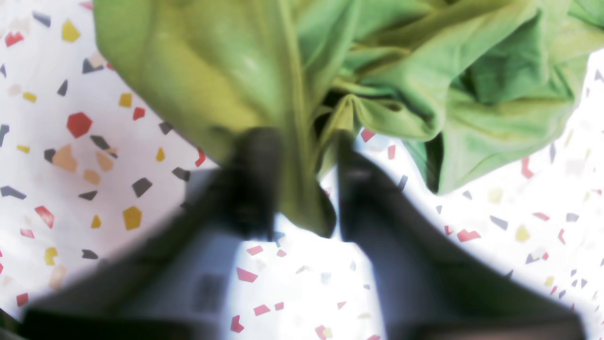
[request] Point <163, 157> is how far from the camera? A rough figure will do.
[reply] 15 cm.
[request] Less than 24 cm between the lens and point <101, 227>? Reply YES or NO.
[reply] YES.
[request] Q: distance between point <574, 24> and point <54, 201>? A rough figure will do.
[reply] 32 cm.
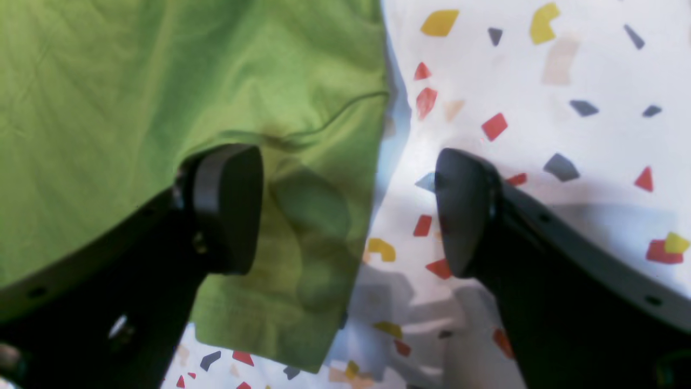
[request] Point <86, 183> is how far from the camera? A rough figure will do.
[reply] 17 cm.
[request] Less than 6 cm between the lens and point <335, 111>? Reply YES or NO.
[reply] NO.
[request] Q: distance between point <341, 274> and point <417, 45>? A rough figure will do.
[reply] 9 cm.
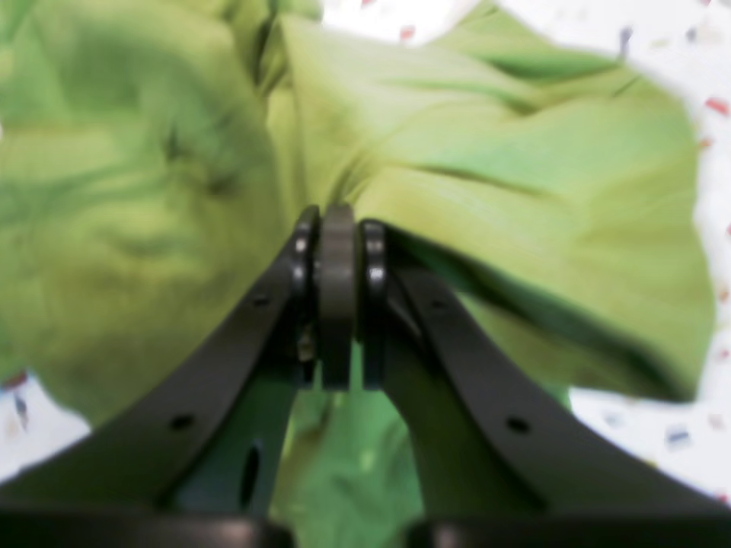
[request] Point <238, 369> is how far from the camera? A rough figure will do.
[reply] 7 cm.
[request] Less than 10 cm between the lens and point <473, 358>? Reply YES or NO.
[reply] YES.
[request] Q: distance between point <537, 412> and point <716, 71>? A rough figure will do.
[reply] 24 cm.
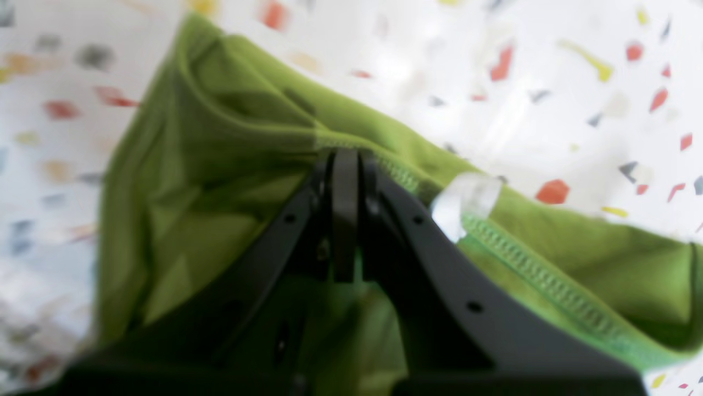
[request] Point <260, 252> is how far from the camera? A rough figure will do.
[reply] 7 cm.
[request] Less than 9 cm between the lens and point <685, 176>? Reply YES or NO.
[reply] NO.
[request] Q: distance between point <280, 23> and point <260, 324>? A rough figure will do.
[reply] 10 cm.
